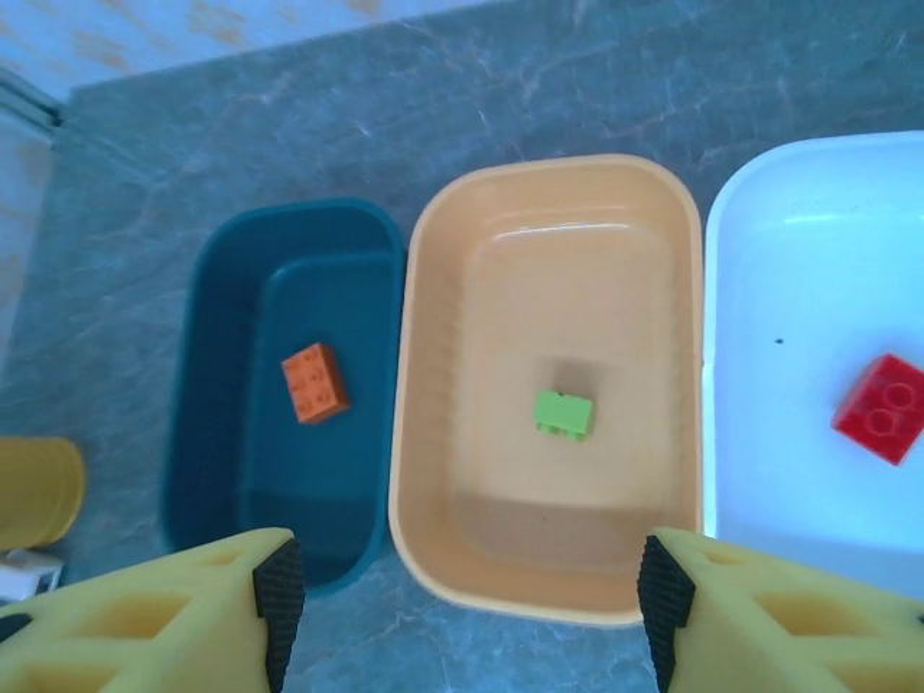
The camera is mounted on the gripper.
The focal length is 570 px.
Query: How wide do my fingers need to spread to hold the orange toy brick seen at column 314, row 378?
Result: 36 millimetres
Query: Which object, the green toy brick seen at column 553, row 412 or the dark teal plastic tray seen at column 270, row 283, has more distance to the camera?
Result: the dark teal plastic tray
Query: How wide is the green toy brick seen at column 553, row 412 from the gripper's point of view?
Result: 22 millimetres
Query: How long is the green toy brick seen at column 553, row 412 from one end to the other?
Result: 32 millimetres
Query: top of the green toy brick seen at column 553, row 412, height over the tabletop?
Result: 36 millimetres
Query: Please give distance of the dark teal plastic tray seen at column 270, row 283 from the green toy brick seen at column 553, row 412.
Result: 252 millimetres
